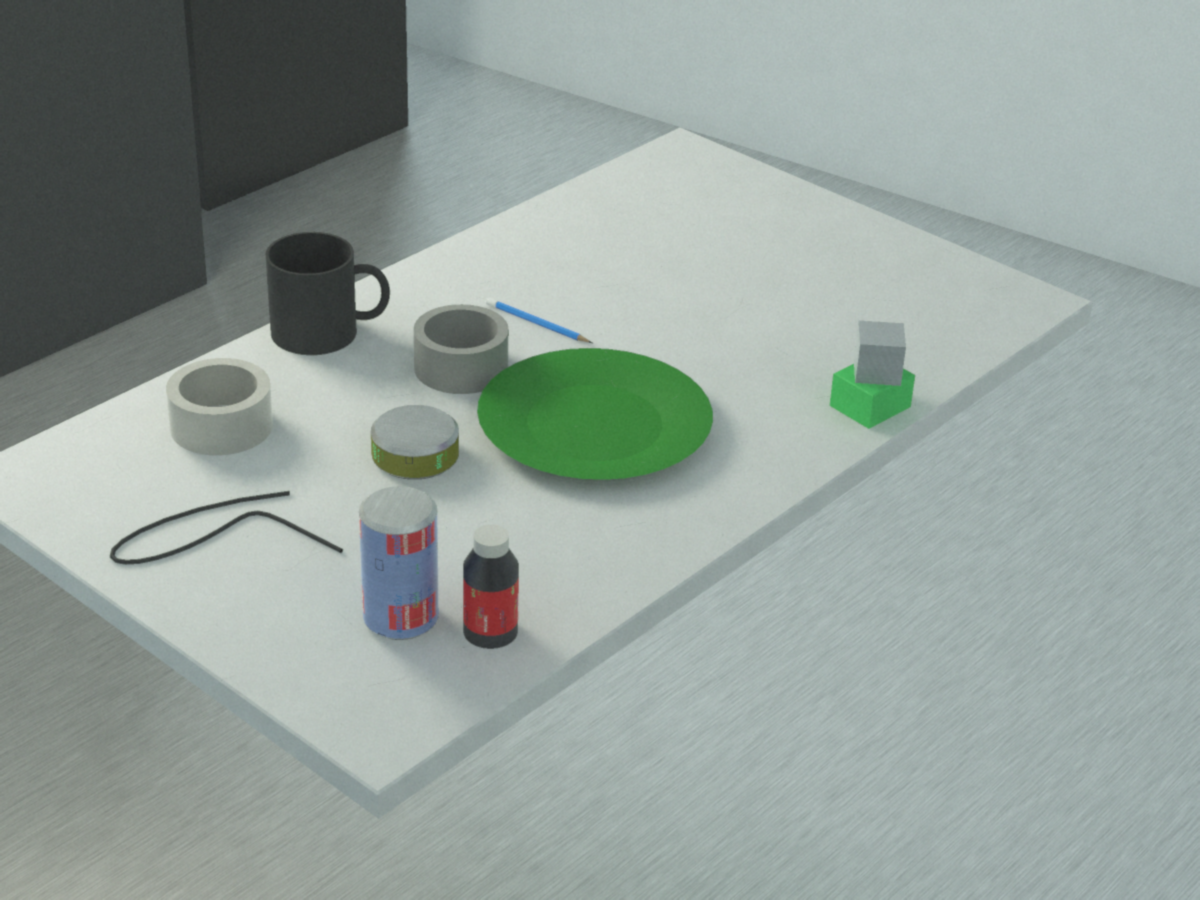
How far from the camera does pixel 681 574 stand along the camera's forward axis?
189.7cm

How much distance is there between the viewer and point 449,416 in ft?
6.664

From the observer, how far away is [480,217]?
437.4cm

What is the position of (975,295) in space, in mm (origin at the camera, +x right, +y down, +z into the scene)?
(417, -172, 2326)

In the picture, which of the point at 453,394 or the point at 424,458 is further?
the point at 453,394

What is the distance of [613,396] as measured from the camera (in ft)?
6.977

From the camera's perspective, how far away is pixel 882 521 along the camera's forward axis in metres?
3.547

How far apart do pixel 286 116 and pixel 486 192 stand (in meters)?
0.449

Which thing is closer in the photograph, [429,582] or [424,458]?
[429,582]

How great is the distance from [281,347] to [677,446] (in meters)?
0.445

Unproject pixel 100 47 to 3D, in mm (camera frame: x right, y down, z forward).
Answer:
(-876, -706, 3673)

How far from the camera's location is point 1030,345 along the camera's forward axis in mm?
2247

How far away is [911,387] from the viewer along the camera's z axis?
2118mm

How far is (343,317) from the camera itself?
2.171m

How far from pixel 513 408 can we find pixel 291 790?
3.551 ft

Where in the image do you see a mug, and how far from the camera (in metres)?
(316, 293), 2.137 metres

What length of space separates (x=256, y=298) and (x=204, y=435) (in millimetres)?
2102

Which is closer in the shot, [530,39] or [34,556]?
[34,556]
